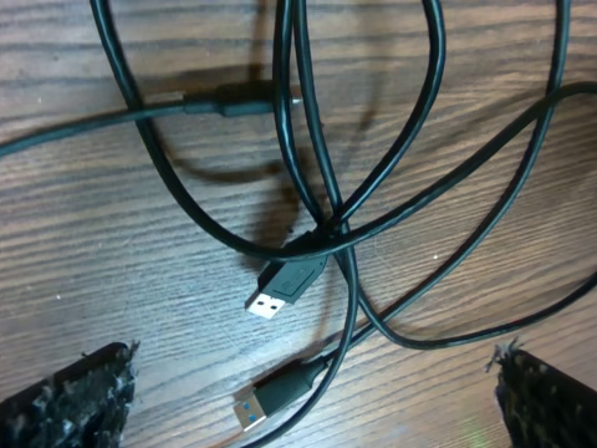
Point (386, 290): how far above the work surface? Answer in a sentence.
Measured up from the work surface, point (386, 290) is at 0.0 centimetres.
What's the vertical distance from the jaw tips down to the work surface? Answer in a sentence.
The fingertips are 7.7 centimetres off the work surface.
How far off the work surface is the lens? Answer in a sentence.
The lens's height over the work surface is 14.6 centimetres.
